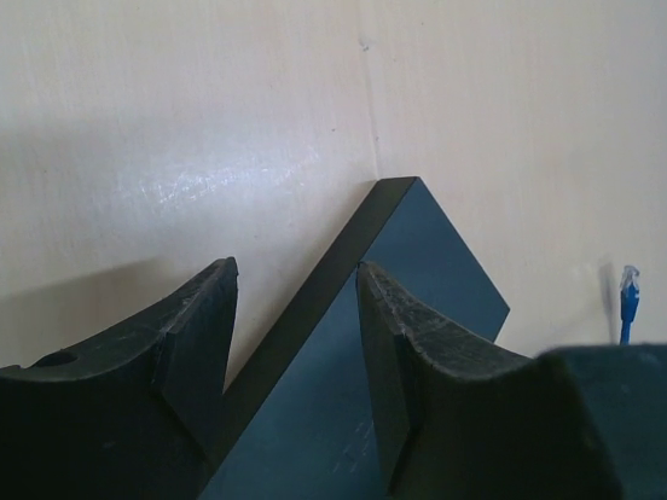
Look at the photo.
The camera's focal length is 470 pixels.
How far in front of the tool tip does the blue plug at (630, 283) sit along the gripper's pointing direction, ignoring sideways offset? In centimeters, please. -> Approx. 10.4 cm
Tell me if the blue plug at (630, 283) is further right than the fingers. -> Yes
